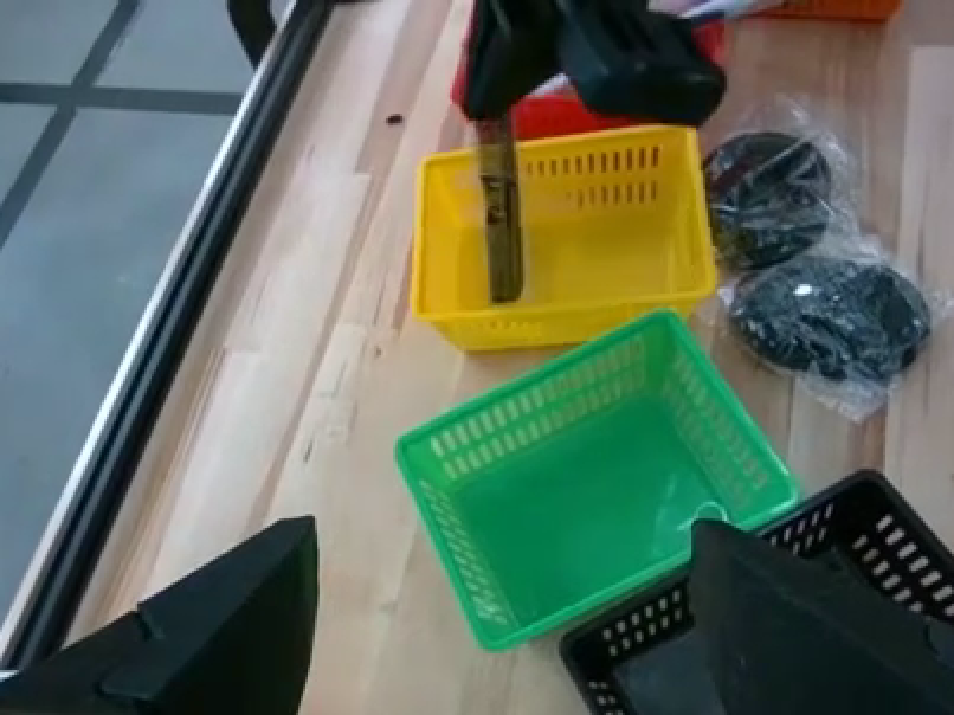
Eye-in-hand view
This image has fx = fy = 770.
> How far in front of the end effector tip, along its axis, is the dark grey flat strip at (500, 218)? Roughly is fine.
About 12 inches, forward only.
